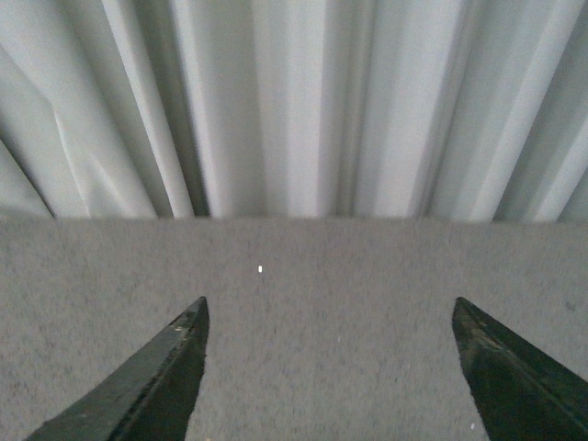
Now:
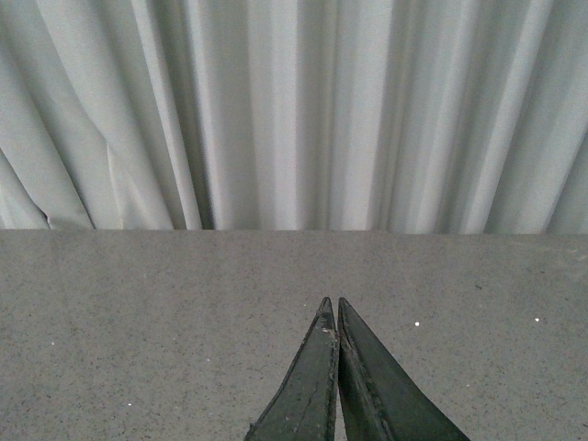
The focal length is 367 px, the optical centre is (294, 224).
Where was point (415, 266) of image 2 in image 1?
[480, 276]
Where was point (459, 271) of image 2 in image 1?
[541, 283]
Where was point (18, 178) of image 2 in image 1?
out of view
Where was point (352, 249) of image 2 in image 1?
[393, 248]
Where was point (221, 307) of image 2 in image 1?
[223, 346]
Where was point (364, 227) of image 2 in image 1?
[404, 216]
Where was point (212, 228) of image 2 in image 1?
[207, 215]
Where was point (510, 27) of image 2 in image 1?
out of view
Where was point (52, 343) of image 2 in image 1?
out of view
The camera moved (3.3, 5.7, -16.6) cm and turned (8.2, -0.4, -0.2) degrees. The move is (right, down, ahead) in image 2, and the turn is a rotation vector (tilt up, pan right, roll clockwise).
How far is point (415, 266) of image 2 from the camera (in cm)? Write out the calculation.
Match in image 1: (480, 276)
Lens distortion: small
Corrected for the turn = (480, 276) rotated by (-8.2, 0.4, 0.2) degrees = (489, 332)
Parallax in x = 489 − 415 = 74 px
Pixels from centre = 489 − 294 = 195 px
Depth = (focal length × move right − pixels from centre × move ahead) ÷ parallax = (367 × 3.3 − 195 × (-16.6)) ÷ 74 = (1211.1 − (-3237)) ÷ 74 = 4448.1 ÷ 74 = 60.1 cm
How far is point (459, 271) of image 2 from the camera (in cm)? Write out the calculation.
Match in image 1: (541, 283)
Lens distortion: small
Corrected for the turn = (541, 283) rotated by (-8.2, 0.4, 0.2) degrees = (553, 340)
Parallax in x = 553 − 459 = 94 px
Pixels from centre = 553 − 294 = 259 px
Depth = (focal length × move right − pixels from centre × move ahead) ÷ parallax = (367 × 3.3 − 259 × (-16.6)) ÷ 94 = (1211.1 − (-4299.4)) ÷ 94 = 5510.5 ÷ 94 = 58.6 cm
